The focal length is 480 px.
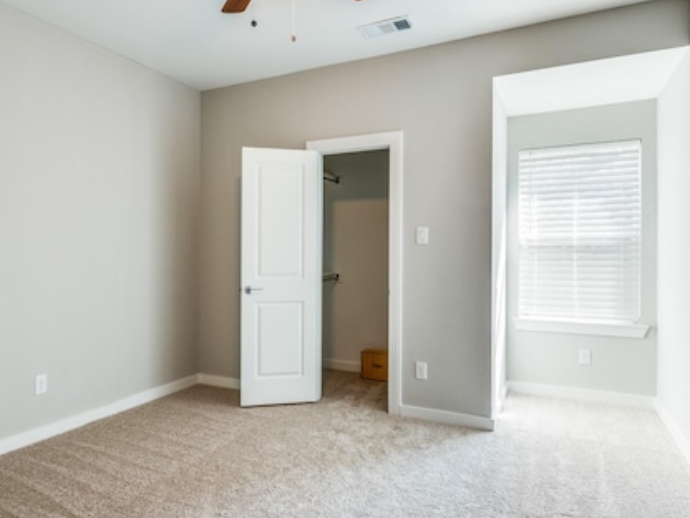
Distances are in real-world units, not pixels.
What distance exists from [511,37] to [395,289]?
74.1 inches

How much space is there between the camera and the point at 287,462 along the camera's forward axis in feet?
8.99

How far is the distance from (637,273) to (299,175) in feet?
9.15

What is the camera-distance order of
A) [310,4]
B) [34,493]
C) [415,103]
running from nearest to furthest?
1. [34,493]
2. [310,4]
3. [415,103]

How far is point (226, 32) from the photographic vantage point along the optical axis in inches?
128

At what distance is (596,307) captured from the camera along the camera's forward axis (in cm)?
421

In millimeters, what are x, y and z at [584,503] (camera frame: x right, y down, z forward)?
(1139, 1183, 2451)

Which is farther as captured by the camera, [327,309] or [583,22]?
[327,309]

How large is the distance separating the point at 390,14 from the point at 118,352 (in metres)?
3.04

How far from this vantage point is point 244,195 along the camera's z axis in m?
3.79

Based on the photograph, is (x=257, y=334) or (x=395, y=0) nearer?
(x=395, y=0)

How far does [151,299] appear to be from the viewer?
3.85 metres

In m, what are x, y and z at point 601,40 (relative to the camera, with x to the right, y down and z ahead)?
(1.55, -1.34, 3.19)

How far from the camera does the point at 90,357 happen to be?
3277 millimetres

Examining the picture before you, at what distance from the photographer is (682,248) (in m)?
3.22

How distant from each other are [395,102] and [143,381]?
2.95 m

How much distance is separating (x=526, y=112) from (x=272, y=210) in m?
2.31

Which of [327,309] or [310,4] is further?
[327,309]

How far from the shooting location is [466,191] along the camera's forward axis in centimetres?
351

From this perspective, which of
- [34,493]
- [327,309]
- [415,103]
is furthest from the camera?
[327,309]

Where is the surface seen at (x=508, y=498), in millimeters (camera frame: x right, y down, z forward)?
(788, 1181, 2457)

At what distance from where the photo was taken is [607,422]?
12.0 feet

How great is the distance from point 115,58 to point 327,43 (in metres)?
1.60
